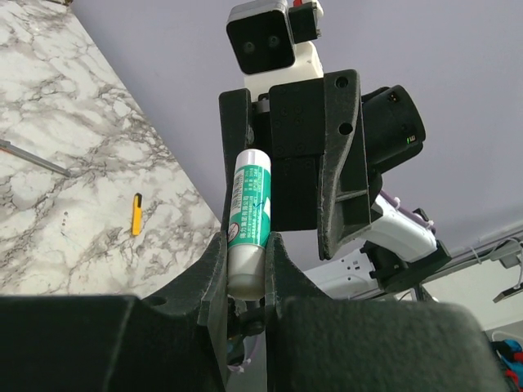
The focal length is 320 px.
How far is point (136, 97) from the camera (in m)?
0.832
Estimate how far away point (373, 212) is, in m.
0.378
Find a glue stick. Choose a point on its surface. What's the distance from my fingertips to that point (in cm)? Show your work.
Where the fingertips would meet: at (249, 240), depth ≈ 14.9 cm
Glue stick: at (249, 218), depth ≈ 14.1 cm
Ahead = object depth - fingertip depth = 14.1 - 14.9 = -0.8 cm
Right of the fingertips ≈ 0.0 cm
Down from the fingertips ≈ -1.1 cm
Distance = √(ahead² + right² + down²) = √((-0.8)² + 0.0² + (-1.1)²) = 1.4 cm
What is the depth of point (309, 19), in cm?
21.1
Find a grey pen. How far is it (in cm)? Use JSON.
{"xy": [6, 146], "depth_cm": 45.6}
